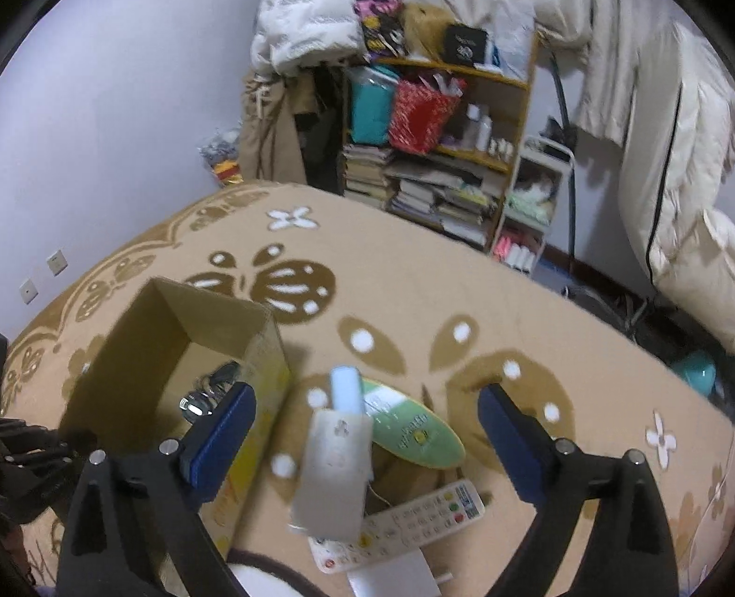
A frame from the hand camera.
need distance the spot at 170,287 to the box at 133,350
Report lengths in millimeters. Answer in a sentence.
Measured point to point, the spot at 170,287 and the box at 133,350 are 73 millimeters apart.
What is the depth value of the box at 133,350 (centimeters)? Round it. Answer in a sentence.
The camera is separated from the box at 133,350 by 20 centimeters.
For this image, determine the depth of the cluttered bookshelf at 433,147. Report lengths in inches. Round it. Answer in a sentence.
The cluttered bookshelf at 433,147 has a depth from the camera of 36 inches.
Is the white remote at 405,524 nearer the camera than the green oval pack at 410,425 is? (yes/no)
yes
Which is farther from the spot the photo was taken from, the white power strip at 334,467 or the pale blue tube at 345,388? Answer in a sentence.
Between the white power strip at 334,467 and the pale blue tube at 345,388, the greater distance from the camera belongs to the pale blue tube.
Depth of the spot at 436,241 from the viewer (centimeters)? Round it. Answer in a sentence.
From the lens, the spot at 436,241 is about 47 centimeters away.
